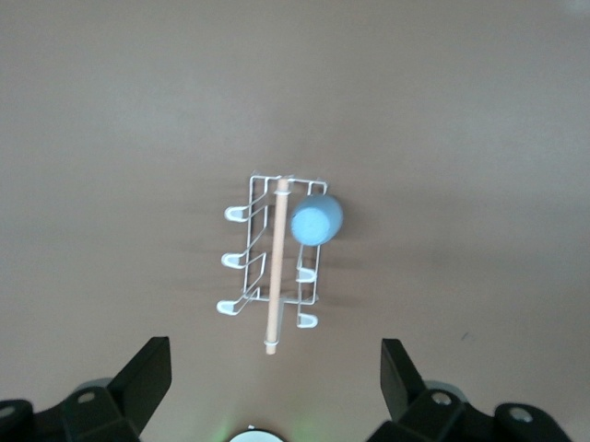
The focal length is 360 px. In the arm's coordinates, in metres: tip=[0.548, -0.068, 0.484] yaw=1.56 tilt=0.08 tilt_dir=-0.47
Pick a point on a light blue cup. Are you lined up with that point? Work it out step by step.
Light blue cup: pixel (316, 220)
Where the gripper would land: (299, 231)
Gap right in the picture ≈ 0.025 m
Gap up in the picture ≈ 0.015 m
Picture right, in the arm's axes = (cos(yaw), sin(yaw)) = (cos(1.56), sin(1.56)) = (0.011, 1.000)
Picture up, in the arm's axes = (-sin(yaw), cos(yaw)) = (-1.000, 0.011)
Move = gap right × picture right + gap up × picture up = 0.025 × (0.011, 1.000) + 0.015 × (-1.000, 0.011) = (-0.015, 0.025) m
Target = tip + move = (0.548, -0.068) + (-0.015, 0.025) = (0.533, -0.043) m
Length of the move = √((-0.015)² + 0.025²) = 0.029 m
Lined up (within 0.02 m)? 0.029 ≥ 0.02, so no
